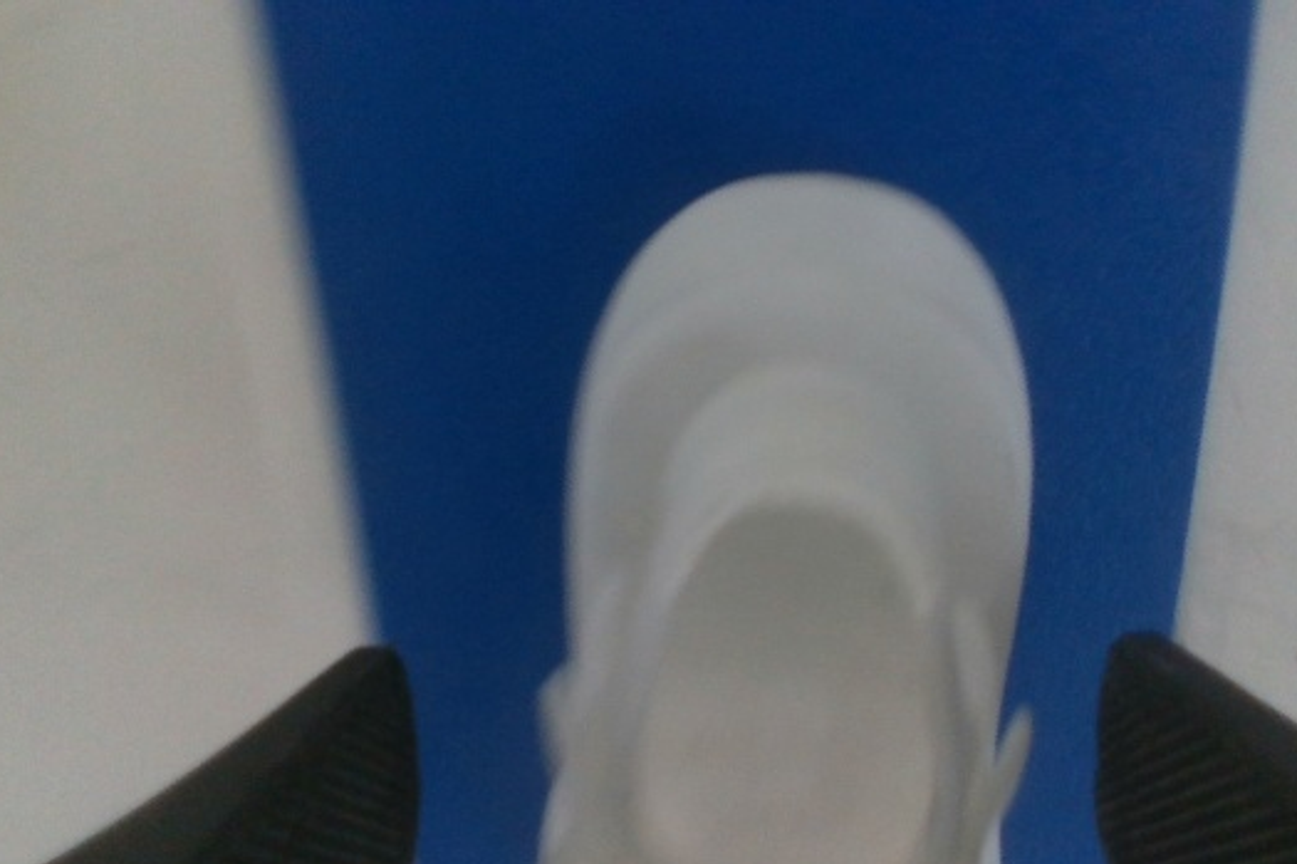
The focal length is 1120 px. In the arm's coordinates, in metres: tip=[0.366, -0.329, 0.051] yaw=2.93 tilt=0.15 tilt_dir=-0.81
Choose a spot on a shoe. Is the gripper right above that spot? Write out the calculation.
Shoe: pixel (803, 444)
Where the gripper would land: (783, 598)
Gap right in the picture: about 0.004 m
Gap up in the picture: about 0.021 m
Picture right, in the arm's axes = (cos(yaw), sin(yaw)) = (cos(2.93), sin(2.93)) = (-0.978, 0.210)
Picture up, in the arm's axes = (-sin(yaw), cos(yaw)) = (-0.210, -0.978)
Move = gap right * picture right + gap up * picture up = 0.004 * (-0.978, 0.210) + 0.021 * (-0.210, -0.978) = (-0.008, -0.020) m
Target = tip + move = (0.366, -0.329) + (-0.008, -0.020) = (0.358, -0.349) m
Distance to move = sqrt((-0.008)^2 + (-0.020)^2) = 0.022 m
Lined up (within 0.02 m)? 0.022 >= 0.02, so no
